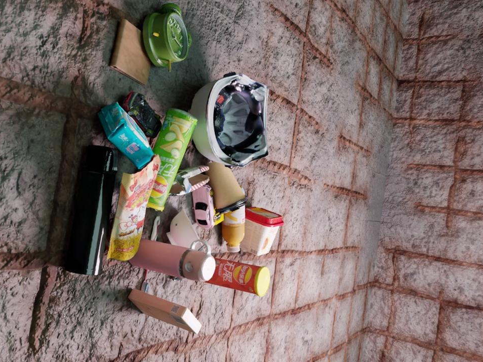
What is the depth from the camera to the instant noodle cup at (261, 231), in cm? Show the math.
Opposite edges: (266, 209), (252, 254)
Real size parallel to the image plane ~ 14.2 cm
Size in pixels = sqrt((266 - 252)**2 + (254 - 209)**2) = 47 px
Focal length ~ 460 px
Depth = focal length * real size / size in pixels = 460 * 14.2 / 47 = 139.0 cm
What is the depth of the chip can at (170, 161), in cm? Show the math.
Opposite edges: (184, 111), (147, 207)
Real size parallel to the image plane ~ 22.4 cm
Size in pixels = sqrt((184 - 147)**2 + (207 - 111)**2) = 103 px
Depth = focal length * real size / size in pixels = 460 * 22.4 / 103 = 100.0 cm
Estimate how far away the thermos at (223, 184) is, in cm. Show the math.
Opposite edges: (215, 162), (230, 211)
Real size parallel to the image plane ~ 13.5 cm
Size in pixels = sqrt((230 - 215)**2 + (211 - 162)**2) = 51 px
Depth = focal length * real size / size in pixels = 460 * 13.5 / 51 = 121.8 cm
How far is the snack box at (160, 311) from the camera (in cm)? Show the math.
Opposite edges: (128, 296), (201, 324)
Real size parallel to the image plane ~ 17.3 cm
Size in pixels = sqrt((201 - 128)**2 + (324 - 296)**2) = 78 px
Depth = focal length * real size / size in pixels = 460 * 17.3 / 78 = 102.0 cm
